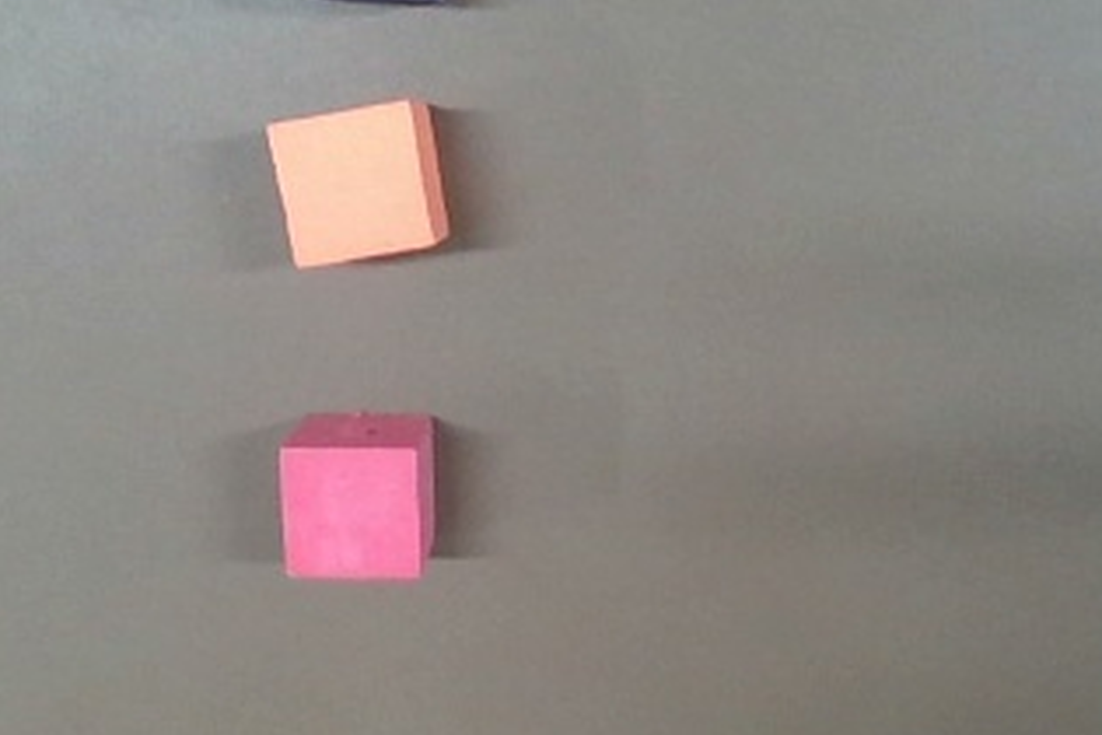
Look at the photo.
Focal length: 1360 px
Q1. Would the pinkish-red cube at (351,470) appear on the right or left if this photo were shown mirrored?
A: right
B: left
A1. A

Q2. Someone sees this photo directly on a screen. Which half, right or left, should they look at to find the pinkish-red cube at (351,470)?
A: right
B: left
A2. B

